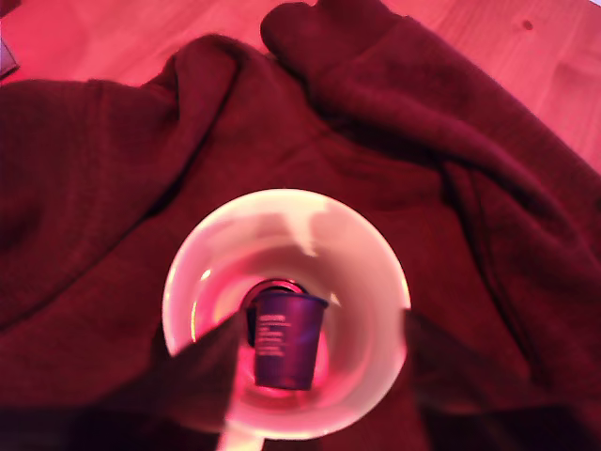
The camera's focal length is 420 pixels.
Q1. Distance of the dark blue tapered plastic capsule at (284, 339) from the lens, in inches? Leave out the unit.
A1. 6.8

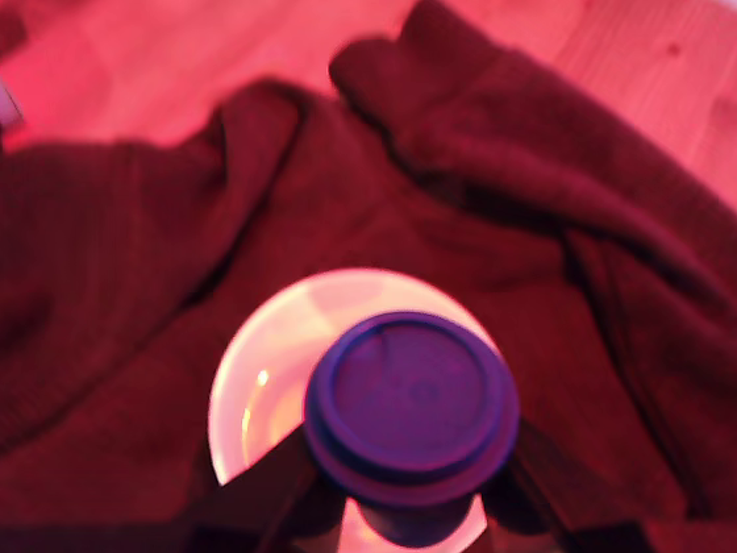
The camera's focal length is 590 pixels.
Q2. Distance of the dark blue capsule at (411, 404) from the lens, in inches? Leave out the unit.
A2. 3.5

